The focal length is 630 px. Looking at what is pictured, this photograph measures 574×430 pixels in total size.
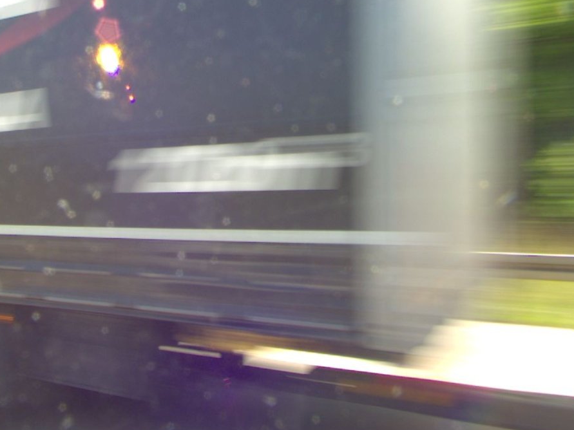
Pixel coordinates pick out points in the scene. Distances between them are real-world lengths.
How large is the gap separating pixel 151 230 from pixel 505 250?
4.95 ft

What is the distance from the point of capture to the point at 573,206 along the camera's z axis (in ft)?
36.8

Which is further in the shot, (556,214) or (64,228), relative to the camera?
(556,214)

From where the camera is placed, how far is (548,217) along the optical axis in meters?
12.4

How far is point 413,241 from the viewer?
2481 mm

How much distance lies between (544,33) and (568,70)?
0.90 m

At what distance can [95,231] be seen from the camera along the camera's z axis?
3.09 metres

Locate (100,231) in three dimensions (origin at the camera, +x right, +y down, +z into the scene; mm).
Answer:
(-940, 81, 3085)

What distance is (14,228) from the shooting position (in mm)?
3311

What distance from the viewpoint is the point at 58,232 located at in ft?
10.5

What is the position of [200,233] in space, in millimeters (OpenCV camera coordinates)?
(-398, 84, 2874)

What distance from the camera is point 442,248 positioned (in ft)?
8.01

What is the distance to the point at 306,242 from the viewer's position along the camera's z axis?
2.68 meters

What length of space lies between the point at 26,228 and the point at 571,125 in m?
10.6

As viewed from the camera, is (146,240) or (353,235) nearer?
(353,235)

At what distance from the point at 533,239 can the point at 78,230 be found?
80.3 inches

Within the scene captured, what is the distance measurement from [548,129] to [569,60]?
46.8 inches

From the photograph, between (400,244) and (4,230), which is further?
(4,230)

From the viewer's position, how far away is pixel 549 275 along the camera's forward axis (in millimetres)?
8437

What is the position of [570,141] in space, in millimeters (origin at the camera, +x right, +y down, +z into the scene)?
(4688, -1210, 11898)

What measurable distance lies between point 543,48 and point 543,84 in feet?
2.20

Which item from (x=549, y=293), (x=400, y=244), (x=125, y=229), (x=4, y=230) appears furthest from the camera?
(x=549, y=293)

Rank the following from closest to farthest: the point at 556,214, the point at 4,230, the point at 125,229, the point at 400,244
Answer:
the point at 400,244 < the point at 125,229 < the point at 4,230 < the point at 556,214
